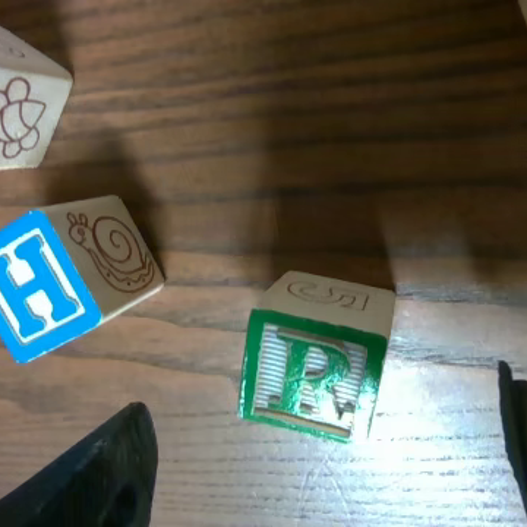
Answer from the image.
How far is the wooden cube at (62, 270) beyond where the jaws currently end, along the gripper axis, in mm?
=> 26 mm.
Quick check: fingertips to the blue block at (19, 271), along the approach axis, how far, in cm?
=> 2.8 cm.
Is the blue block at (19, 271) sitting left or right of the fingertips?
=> Left.
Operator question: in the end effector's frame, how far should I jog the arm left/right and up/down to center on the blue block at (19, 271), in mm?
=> 70 mm left, then 23 mm up.
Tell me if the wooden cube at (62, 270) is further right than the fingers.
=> No.
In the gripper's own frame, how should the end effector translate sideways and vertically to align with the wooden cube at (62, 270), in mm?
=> 58 mm left, then 24 mm up.
